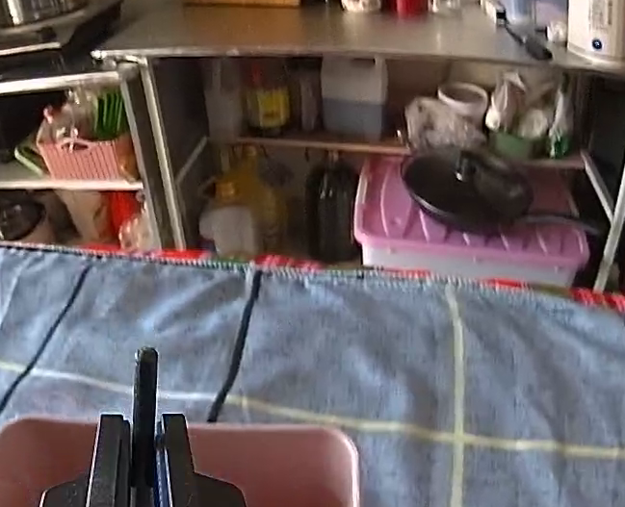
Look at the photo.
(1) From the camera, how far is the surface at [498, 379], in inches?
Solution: Approximately 16.5 inches.
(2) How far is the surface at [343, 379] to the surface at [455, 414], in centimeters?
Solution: Approximately 8.7 centimeters.
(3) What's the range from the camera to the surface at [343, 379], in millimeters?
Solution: Approximately 425 millimeters.
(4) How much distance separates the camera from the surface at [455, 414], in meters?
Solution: Approximately 0.398 meters.
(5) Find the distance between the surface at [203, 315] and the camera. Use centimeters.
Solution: Approximately 47.7 centimeters.
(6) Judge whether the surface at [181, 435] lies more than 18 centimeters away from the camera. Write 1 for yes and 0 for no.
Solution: 0
